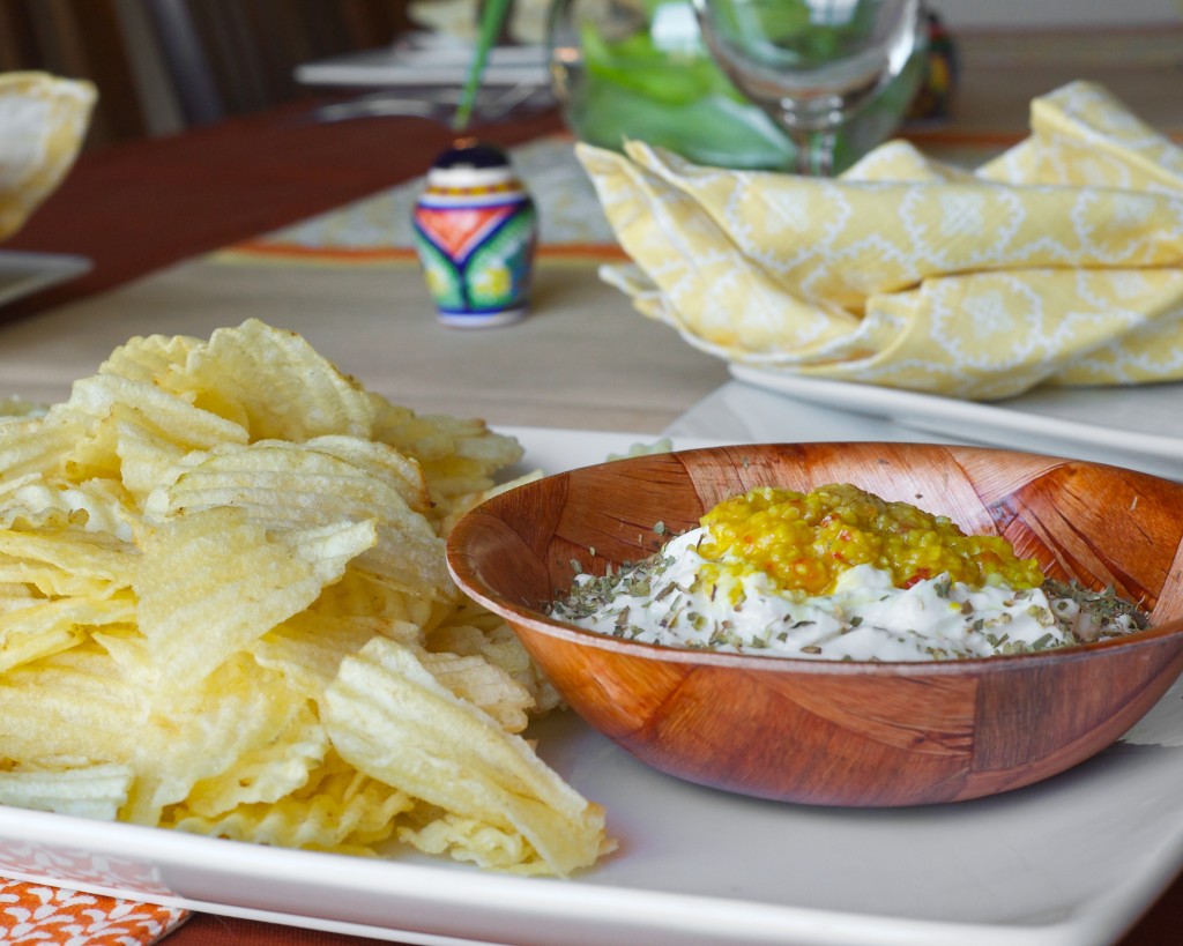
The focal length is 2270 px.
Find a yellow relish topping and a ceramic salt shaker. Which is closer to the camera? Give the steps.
Yellow relish topping: pixel (847, 543), depth ≈ 46.3 cm
Ceramic salt shaker: pixel (477, 237), depth ≈ 80.7 cm
Compare the depths: 46.3 < 80.7
Answer: yellow relish topping
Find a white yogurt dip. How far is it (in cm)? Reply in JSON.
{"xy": [835, 613], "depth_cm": 44.9}
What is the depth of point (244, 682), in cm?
45.1
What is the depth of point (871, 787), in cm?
43.2
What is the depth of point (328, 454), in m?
0.517
